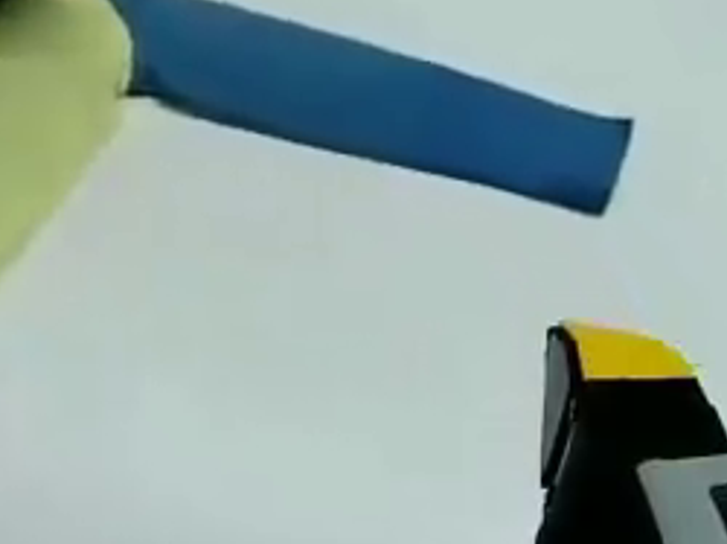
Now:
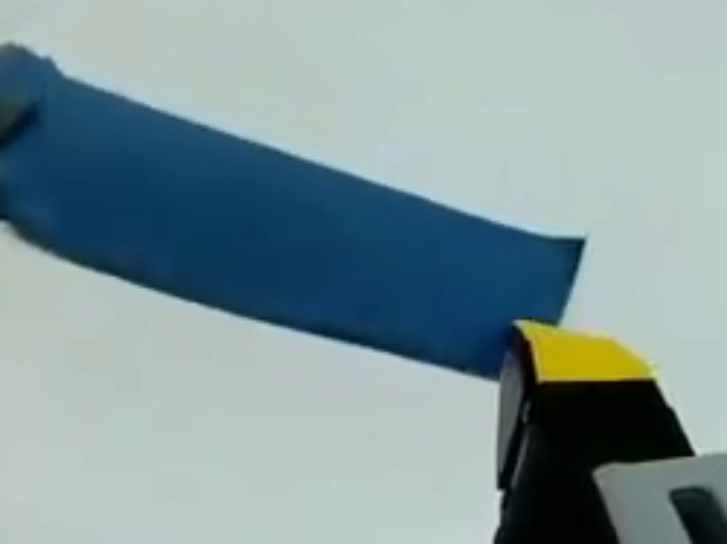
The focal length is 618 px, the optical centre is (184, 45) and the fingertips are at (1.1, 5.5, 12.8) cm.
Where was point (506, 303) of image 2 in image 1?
[571, 161]
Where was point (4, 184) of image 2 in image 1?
[151, 68]
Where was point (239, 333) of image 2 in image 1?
[367, 173]
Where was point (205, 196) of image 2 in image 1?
[325, 78]
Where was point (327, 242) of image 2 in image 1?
[427, 112]
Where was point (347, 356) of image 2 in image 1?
[452, 189]
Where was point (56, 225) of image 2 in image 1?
[202, 99]
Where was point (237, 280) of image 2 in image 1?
[358, 137]
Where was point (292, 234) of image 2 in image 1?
[399, 105]
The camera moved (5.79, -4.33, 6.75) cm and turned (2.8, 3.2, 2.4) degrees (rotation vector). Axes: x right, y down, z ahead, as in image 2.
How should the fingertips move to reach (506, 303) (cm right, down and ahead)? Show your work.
Same point in image 1: (571, 161)
Lens distortion: too large to triangulate
Depth by eye ≈ 22.3 cm
Right of the camera ≈ 13.8 cm
Down from the camera ≈ 11.1 cm
From the fingertips = (right, down, depth) − fingertips = (13.8, 11.1, 22.3) − (1.1, 5.5, 12.8) = (12.7, 5.6, 9.5) cm
Is that point where the fingertips would close? no
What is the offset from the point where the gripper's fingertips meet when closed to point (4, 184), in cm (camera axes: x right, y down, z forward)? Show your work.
Same point in image 1: (151, 68)
Lens distortion: too large to triangulate
Depth by eye ≈ 34.0 cm
Right of the camera ≈ -10.4 cm
Down from the camera ≈ 8.1 cm
From the fingertips = (right, down, depth) − fingertips = (-10.4, 8.1, 34.0) − (1.1, 5.5, 12.8) = (-11.5, 2.6, 21.2) cm
Is that point where the fingertips would close? no
